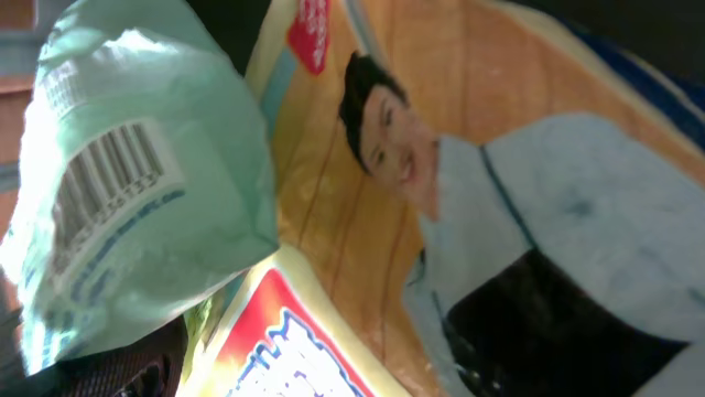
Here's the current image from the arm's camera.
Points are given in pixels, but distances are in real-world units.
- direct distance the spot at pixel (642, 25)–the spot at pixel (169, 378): 4.8 inches
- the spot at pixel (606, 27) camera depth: 2.5 inches
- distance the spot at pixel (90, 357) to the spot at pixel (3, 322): 3.9 inches
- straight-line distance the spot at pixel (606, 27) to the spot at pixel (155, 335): 4.3 inches
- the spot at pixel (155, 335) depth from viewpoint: 3.1 inches
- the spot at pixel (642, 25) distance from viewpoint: 2.5 inches
